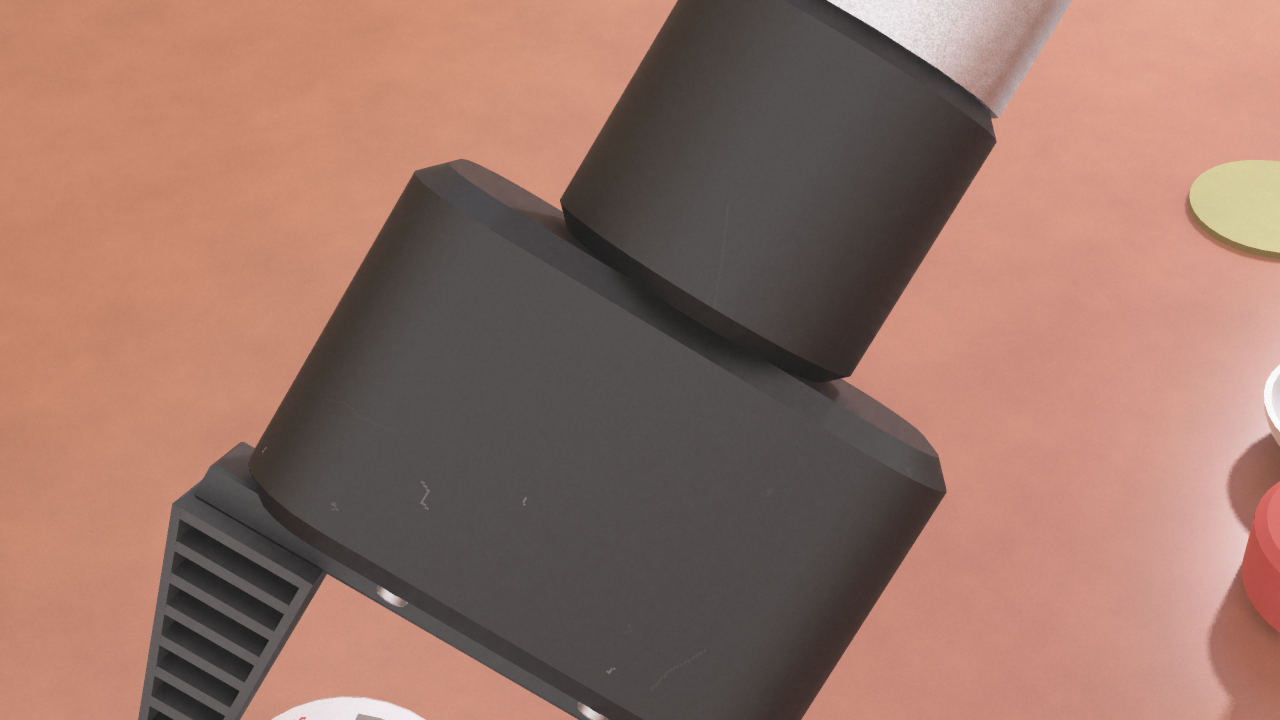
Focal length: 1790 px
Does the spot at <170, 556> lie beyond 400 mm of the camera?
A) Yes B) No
B
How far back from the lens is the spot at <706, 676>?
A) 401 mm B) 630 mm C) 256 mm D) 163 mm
C
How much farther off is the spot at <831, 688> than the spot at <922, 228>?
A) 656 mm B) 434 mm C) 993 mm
B
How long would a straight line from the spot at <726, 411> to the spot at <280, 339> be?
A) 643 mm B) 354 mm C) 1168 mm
A
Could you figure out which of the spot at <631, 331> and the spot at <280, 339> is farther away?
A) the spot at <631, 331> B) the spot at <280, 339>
B
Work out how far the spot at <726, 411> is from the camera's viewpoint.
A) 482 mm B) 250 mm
B
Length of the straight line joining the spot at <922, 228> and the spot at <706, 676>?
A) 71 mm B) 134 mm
A
